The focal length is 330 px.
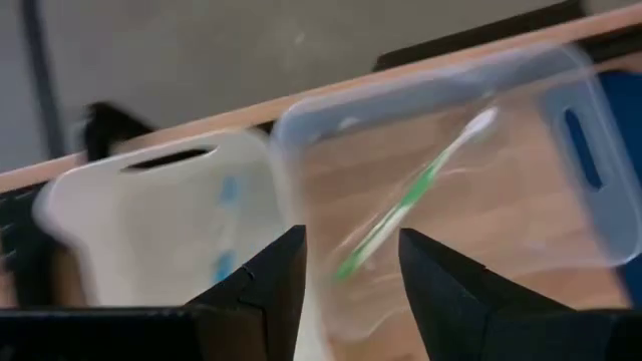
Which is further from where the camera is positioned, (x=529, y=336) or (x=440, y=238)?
(x=440, y=238)

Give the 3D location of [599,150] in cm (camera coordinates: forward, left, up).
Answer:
(26.8, -23.0, 2.7)

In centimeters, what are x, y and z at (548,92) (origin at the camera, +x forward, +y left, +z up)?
(27.4, -19.1, 7.7)

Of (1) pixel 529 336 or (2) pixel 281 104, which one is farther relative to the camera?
(2) pixel 281 104

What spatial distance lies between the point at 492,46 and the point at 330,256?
0.219m

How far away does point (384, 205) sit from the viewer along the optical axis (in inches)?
10.38

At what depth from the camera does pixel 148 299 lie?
0.804 ft

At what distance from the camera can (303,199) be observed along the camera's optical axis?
26.4 centimetres

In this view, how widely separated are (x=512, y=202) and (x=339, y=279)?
0.155 m

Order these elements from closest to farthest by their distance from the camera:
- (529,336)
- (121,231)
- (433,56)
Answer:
(529,336) → (121,231) → (433,56)

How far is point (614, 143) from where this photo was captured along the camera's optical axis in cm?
26.8

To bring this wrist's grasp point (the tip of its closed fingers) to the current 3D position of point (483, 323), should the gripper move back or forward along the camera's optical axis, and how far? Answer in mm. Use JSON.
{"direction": "back", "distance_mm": 49}

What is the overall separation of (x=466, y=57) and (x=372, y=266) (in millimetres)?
183

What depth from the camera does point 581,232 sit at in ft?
0.864

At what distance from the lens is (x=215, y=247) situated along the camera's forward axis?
0.854ft

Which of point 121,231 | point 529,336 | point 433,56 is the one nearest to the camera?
point 529,336

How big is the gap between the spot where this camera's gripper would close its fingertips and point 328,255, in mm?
154

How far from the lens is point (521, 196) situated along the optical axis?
0.872 ft

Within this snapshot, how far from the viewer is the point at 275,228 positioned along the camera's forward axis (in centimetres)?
26.1

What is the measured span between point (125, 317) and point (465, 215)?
0.875ft

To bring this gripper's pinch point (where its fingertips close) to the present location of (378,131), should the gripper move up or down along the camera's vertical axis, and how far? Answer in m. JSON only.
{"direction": "up", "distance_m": 0.062}

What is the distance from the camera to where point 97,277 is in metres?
0.219

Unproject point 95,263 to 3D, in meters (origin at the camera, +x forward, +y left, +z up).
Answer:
(0.219, 0.156, -0.054)

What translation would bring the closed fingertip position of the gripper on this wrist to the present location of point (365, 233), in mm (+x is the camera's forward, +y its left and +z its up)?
(152, -23, -21)

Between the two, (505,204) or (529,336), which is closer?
(529,336)

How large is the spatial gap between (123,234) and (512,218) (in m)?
0.309

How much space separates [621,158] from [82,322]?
0.360m
